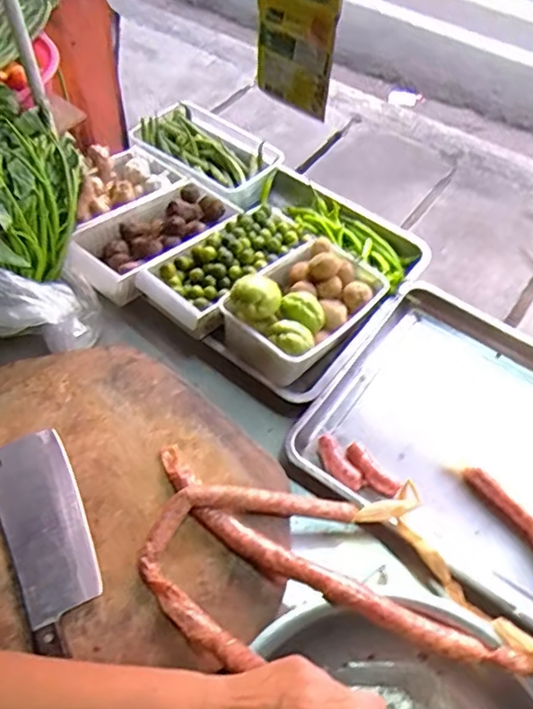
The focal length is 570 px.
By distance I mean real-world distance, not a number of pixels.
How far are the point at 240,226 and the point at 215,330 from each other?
17.9 cm

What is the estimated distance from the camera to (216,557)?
25.40 inches

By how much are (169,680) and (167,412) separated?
37.6cm

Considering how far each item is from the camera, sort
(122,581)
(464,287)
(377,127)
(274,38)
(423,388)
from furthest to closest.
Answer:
(377,127) > (464,287) > (423,388) > (122,581) > (274,38)

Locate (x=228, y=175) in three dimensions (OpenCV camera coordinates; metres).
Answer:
(-0.069, -0.321, 1.031)

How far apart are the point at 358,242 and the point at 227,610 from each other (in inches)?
24.25

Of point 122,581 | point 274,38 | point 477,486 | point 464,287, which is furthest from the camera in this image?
point 464,287

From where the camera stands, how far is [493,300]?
2.002 meters

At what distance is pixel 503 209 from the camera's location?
6.335 ft

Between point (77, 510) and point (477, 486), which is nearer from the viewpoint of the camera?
point (77, 510)

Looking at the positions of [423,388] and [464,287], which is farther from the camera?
[464,287]

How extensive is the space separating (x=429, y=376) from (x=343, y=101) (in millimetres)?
1882

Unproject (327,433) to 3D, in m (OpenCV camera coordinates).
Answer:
(0.087, 0.113, 0.822)

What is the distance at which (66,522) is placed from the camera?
0.651m

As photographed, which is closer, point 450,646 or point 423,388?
point 450,646

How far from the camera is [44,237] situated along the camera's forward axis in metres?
0.765

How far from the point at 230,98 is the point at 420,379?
202.0cm

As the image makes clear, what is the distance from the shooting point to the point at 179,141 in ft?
3.409

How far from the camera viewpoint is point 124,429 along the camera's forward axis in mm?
722

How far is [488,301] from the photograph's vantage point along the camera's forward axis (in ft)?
6.583

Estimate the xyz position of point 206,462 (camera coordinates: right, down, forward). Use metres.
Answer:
(-0.074, 0.134, 0.711)

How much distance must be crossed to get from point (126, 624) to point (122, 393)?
0.280 meters

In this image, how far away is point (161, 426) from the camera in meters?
0.728
